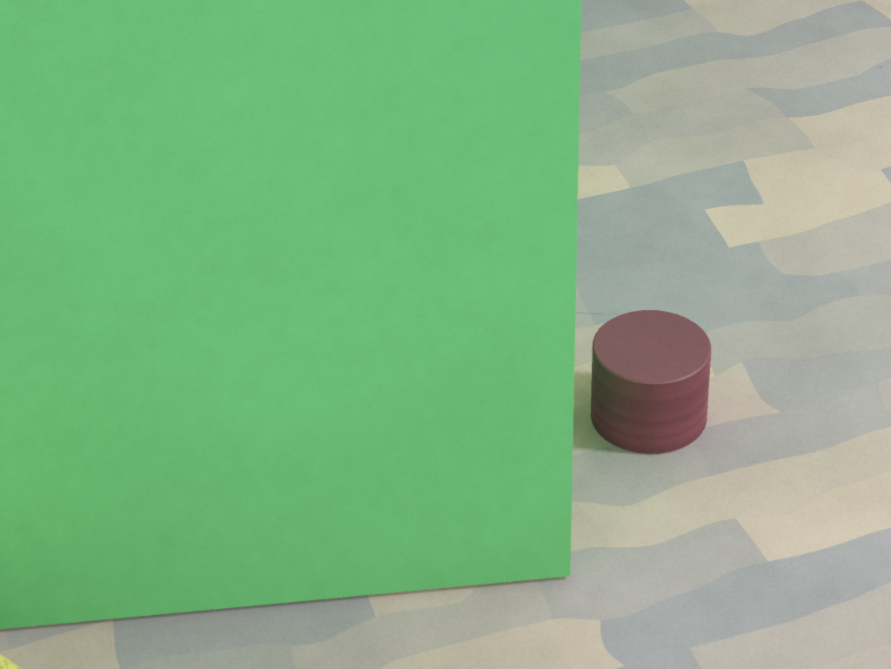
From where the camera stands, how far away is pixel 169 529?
0.624 metres

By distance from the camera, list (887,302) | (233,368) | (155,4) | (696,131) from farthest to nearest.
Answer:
(696,131)
(887,302)
(233,368)
(155,4)

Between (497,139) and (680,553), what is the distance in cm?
14.9

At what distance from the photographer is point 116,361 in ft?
1.932

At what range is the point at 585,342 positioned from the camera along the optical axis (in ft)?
2.391

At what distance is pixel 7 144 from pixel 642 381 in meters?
0.203

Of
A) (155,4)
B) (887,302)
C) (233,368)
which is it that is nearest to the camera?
(155,4)

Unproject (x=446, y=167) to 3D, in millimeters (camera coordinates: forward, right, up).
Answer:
(566, 0, 38)

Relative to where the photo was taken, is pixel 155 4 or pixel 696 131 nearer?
pixel 155 4

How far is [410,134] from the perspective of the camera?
0.559 metres

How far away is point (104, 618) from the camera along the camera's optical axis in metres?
0.640

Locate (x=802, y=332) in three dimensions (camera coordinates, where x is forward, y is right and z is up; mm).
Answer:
(731, 105, 1)

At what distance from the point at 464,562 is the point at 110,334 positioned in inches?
4.64

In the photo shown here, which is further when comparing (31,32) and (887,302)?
(887,302)

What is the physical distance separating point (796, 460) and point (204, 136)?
216 millimetres

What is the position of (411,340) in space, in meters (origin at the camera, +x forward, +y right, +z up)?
(0.595, -0.008, -0.001)

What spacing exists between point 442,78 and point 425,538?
138mm

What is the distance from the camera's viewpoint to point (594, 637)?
634 mm

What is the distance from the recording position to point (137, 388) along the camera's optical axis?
59.5cm

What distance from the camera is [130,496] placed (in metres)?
0.615

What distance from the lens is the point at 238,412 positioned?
603 millimetres

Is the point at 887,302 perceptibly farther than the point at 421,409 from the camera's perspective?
Yes

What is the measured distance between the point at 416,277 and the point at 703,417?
139mm
